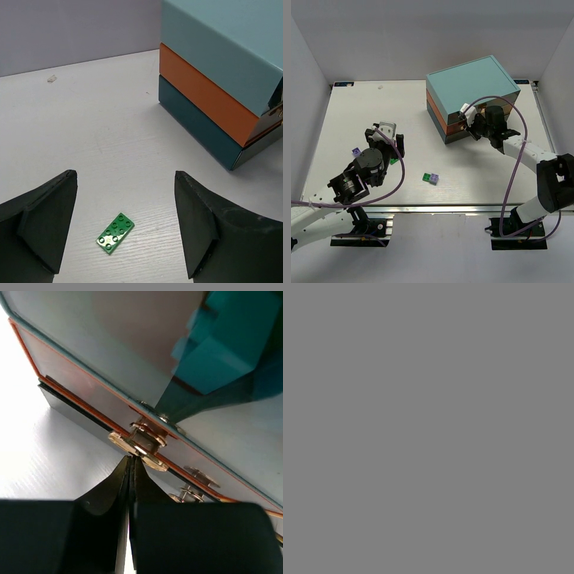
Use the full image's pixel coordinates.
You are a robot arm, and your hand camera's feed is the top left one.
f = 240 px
Query: Could you estimate how far the flat green lego @ (115, 232) is from the camera?
Result: 402 millimeters
Query: How much does the wrist need to advance for the fingertips to be even with the chest @ (217, 79)?
Result: 224 millimeters
Query: Is the flat green lego @ (115, 232) to the gripper's left or to its right?
Result: Left
